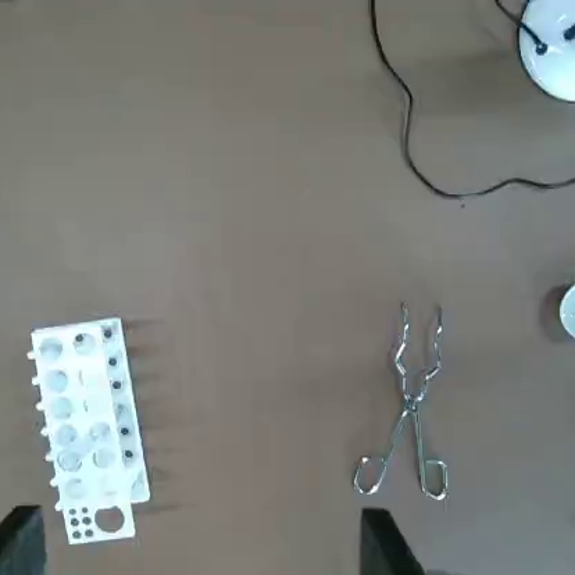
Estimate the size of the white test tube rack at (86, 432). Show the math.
Actual span: about 22.2 cm
Edge pixels: (73, 324), (109, 539)
Apparent span = sqrt((109 - 73)^2 + (539 - 324)^2) = 218 px
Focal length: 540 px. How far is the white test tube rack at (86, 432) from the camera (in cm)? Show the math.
Depth = focal length * actual span / apparent span = 540 * 22.2 / 218 = 55.0 cm
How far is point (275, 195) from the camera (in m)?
0.604
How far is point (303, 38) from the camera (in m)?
0.584
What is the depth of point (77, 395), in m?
0.539
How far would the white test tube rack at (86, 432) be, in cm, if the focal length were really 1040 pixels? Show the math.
Depth = focal length * actual span / apparent span = 1040 * 22.2 / 218 = 105.9 cm
